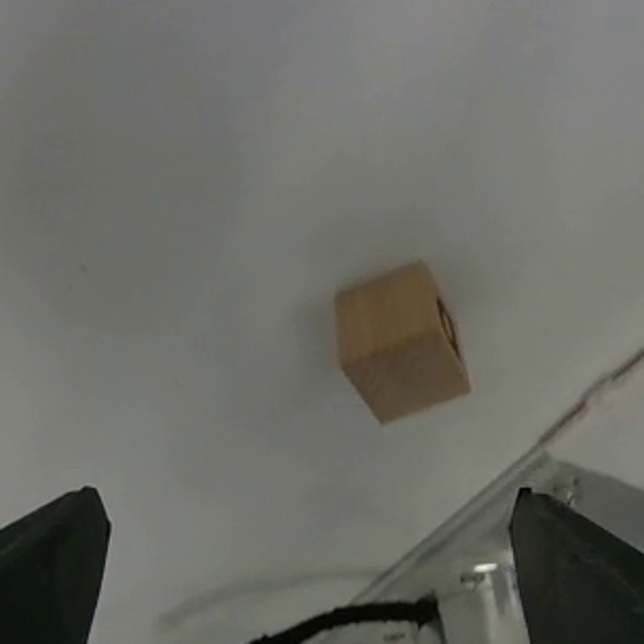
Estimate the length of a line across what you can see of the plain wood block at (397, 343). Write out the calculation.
Real size: about 4.0 cm
Edges: (373, 279), (422, 408)
Size in the image = sqrt((422 - 373)^2 + (408 - 279)^2) = 138 px
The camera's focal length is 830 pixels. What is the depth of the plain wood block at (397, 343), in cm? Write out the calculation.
Depth = focal length * real size / size in the image = 830 * 4.0 / 138 = 24.1 cm
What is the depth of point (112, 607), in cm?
38.6
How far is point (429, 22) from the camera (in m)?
0.19
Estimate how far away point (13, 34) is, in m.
0.19
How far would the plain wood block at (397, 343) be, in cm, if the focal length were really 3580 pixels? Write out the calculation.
Depth = focal length * real size / size in the image = 3580 * 4.0 / 138 = 103.8 cm
